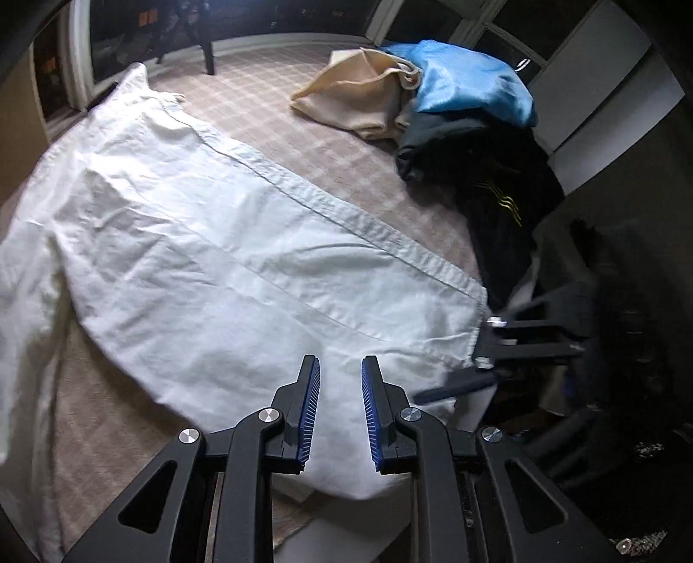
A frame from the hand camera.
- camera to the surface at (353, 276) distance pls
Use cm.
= 22.9
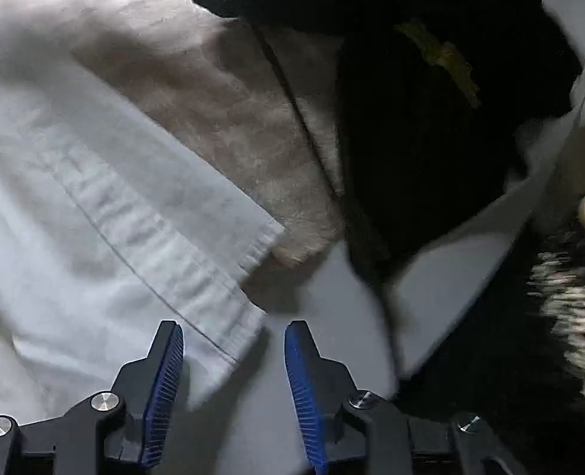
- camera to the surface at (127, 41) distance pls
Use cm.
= 14.6
